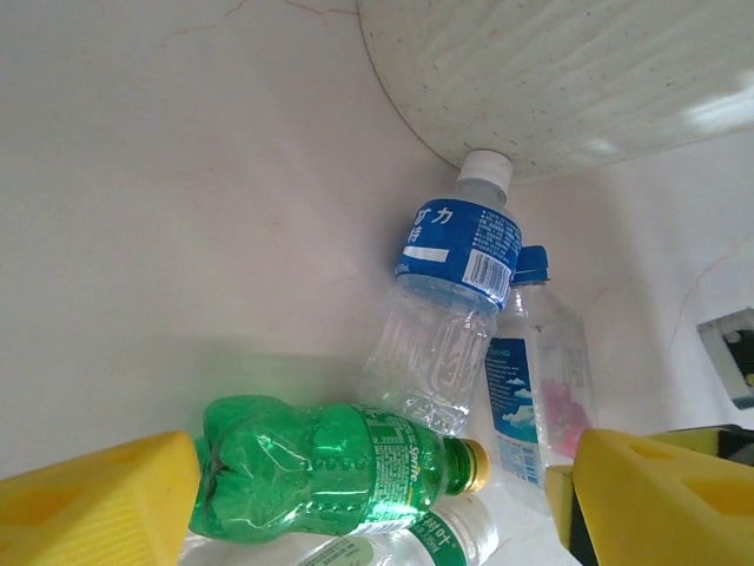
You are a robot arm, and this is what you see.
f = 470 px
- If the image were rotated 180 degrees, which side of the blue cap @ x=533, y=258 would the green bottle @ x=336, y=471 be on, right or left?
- Right
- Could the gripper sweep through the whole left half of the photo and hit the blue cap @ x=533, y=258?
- No
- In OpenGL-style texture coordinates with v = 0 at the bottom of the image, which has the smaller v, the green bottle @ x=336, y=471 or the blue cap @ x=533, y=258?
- The green bottle
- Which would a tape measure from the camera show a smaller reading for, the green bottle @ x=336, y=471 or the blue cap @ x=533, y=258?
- The green bottle
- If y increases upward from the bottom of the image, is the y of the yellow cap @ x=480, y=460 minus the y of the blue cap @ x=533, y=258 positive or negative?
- Negative
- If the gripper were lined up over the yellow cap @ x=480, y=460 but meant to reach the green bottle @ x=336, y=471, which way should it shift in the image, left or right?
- Left
